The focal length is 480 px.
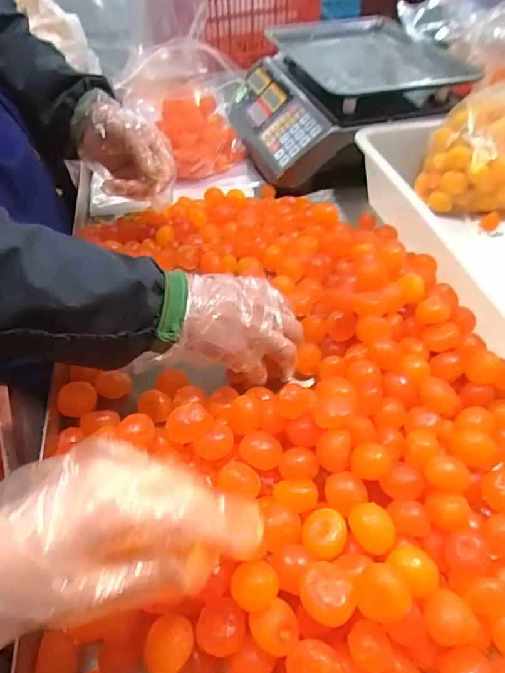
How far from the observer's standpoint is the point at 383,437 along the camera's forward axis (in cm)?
38.3

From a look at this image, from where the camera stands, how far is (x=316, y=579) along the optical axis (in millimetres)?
294

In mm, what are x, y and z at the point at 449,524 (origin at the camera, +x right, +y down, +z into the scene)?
(140, 134, 345)

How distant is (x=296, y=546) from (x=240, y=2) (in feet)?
4.477

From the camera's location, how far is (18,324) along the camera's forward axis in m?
0.337

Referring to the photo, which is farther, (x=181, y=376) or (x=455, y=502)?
(x=181, y=376)

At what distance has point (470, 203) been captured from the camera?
26.08 inches

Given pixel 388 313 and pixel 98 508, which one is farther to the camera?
pixel 388 313

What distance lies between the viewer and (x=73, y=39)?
3.082 ft

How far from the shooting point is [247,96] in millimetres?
842

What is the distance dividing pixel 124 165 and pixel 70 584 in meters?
0.521

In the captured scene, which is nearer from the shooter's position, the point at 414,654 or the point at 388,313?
the point at 414,654

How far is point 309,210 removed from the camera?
654 mm

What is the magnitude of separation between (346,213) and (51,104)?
1.361 feet

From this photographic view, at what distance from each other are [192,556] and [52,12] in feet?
3.602

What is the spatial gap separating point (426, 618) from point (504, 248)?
48.8 centimetres

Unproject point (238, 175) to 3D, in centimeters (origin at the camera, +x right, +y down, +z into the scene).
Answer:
(-2.2, -25.6, 76.8)

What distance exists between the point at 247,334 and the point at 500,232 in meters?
0.421

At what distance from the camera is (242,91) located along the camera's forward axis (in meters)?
0.842

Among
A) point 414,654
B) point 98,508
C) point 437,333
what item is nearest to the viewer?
point 98,508

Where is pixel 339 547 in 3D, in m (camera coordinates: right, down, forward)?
(0.059, 0.142, 0.327)

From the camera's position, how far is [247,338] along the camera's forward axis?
0.424 m

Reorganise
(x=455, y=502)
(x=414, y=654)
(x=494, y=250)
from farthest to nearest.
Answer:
(x=494, y=250) → (x=455, y=502) → (x=414, y=654)
